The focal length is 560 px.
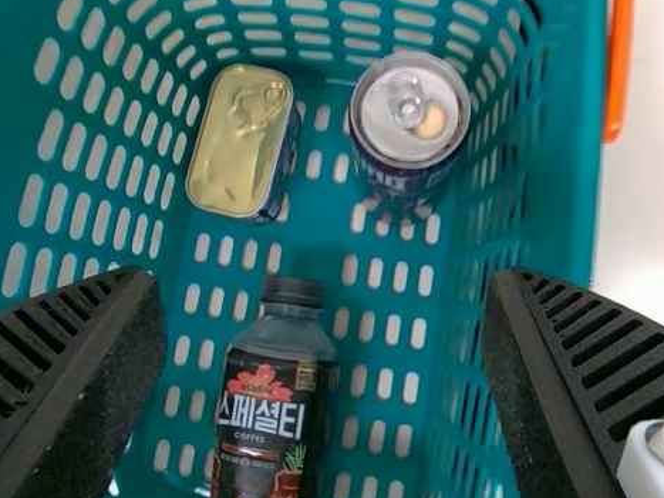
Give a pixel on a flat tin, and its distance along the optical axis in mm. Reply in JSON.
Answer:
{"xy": [239, 145], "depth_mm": 366}

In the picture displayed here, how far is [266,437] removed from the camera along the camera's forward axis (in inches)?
12.62

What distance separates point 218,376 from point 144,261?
0.317 feet

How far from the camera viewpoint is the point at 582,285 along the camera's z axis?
180 mm

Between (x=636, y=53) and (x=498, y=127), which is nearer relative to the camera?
(x=636, y=53)

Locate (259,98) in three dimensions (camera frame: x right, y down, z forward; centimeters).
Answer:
(-4.8, -10.1, 37.1)

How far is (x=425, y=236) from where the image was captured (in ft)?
1.295

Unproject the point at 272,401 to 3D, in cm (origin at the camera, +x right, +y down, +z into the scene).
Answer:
(-3.4, 8.7, 32.2)

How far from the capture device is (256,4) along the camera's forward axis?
34.9cm

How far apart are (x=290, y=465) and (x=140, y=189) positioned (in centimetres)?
19.3

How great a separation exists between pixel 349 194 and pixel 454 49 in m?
0.124

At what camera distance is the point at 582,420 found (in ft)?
0.253

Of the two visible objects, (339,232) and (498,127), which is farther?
(339,232)

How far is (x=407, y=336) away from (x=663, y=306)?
0.179 m

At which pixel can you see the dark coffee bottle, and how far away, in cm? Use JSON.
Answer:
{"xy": [266, 446], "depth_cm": 32.0}

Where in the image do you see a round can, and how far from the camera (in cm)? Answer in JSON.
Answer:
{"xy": [408, 118], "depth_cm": 25.0}

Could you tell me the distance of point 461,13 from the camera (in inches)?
12.23

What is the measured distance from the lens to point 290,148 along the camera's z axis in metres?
0.392

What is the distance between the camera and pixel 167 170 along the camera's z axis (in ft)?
1.259

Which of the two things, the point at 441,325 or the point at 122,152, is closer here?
the point at 122,152
